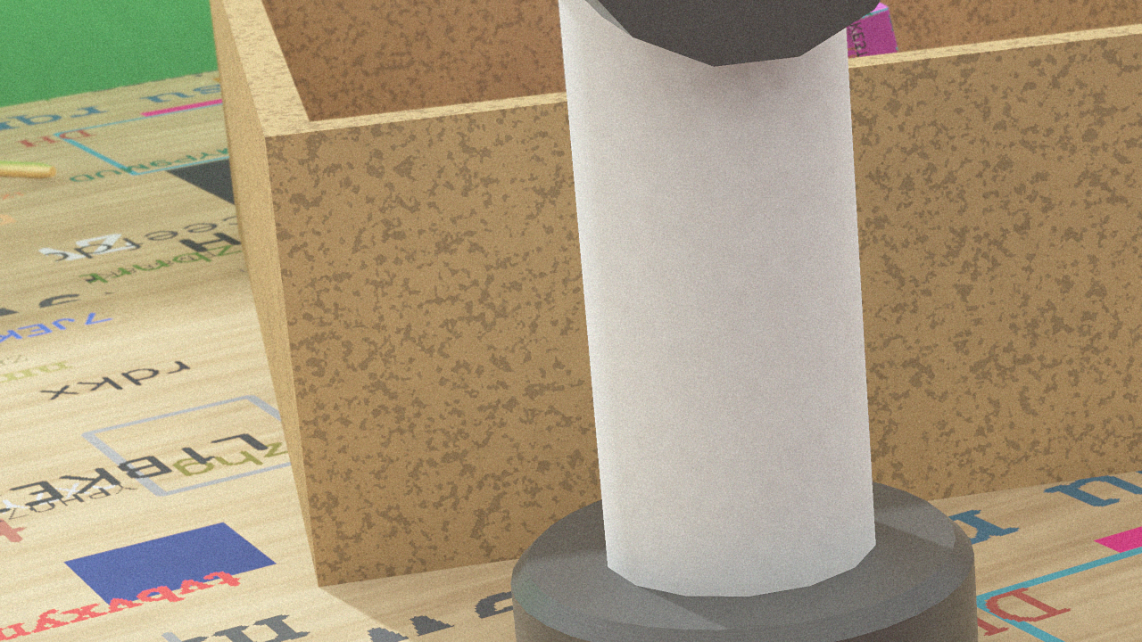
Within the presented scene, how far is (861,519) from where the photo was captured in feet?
1.969

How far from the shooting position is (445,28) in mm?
1070

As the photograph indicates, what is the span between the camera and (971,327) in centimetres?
72.1

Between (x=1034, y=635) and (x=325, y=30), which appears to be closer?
(x=1034, y=635)

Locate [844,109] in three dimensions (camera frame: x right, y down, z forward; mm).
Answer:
(58, -45, 578)

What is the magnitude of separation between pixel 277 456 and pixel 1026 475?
225 millimetres

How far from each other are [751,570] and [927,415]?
0.153m

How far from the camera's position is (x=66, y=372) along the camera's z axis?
3.014ft

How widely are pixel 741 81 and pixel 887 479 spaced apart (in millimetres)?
201

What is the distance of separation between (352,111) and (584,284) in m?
0.495

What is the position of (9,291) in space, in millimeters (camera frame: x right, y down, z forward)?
(-212, -11, 1029)

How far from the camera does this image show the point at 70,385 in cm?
90.3

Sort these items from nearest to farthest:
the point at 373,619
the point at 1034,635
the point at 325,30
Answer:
the point at 1034,635 → the point at 373,619 → the point at 325,30

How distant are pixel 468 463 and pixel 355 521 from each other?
33 mm

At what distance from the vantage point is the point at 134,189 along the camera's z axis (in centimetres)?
117.7

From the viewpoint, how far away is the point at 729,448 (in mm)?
578

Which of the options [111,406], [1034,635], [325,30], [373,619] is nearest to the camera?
[1034,635]

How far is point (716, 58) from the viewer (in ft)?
1.775

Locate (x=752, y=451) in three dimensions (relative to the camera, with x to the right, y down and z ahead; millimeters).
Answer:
(38, 28, 579)

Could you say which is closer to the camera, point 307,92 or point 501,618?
point 501,618

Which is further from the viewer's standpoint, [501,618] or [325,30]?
[325,30]

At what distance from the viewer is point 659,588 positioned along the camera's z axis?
59.5 centimetres

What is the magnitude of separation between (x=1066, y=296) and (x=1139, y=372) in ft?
0.101
